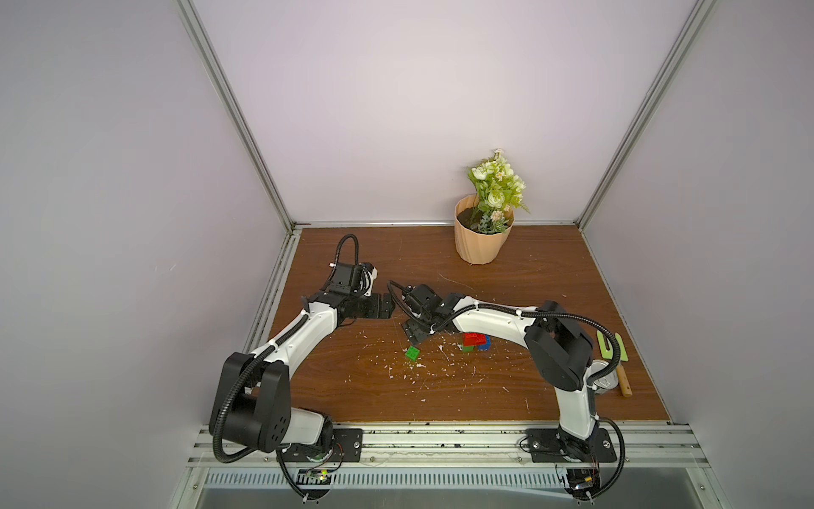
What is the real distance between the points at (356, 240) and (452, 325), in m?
0.316
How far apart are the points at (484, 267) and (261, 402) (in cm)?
82.4
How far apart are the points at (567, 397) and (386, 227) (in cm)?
87.0
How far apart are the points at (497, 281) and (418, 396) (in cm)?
46.5
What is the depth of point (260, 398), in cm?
42.9
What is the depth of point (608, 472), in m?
0.714
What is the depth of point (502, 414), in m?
0.797
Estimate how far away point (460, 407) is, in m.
0.809
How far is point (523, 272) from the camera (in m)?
1.083
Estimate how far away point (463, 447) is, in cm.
76.0
